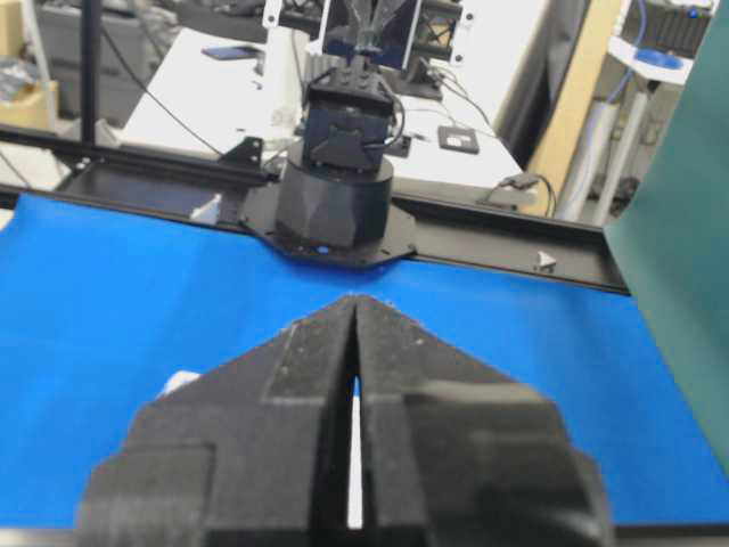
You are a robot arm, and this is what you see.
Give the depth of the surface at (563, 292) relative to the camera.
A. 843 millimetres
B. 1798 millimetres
A
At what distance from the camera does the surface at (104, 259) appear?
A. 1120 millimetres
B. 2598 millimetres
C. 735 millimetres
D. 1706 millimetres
C
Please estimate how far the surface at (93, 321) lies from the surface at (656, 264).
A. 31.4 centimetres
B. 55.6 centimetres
B
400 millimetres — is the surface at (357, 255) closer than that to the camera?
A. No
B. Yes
A
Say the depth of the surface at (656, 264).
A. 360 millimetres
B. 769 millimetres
B
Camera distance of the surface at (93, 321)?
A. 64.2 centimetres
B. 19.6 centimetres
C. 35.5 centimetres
A
